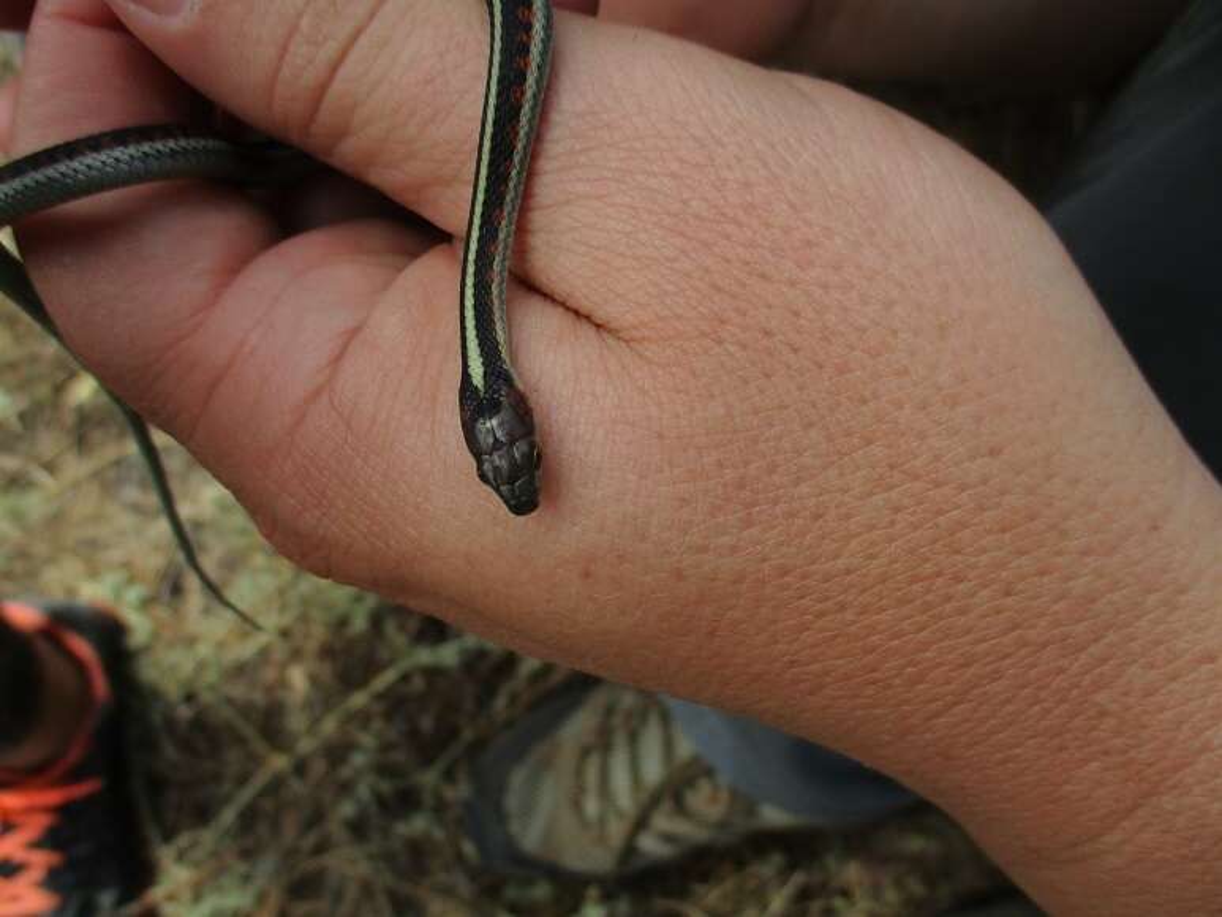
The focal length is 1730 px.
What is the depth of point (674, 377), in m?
0.576
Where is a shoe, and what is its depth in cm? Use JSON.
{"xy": [603, 789], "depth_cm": 91.3}
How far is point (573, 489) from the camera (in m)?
0.580
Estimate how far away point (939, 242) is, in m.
0.582
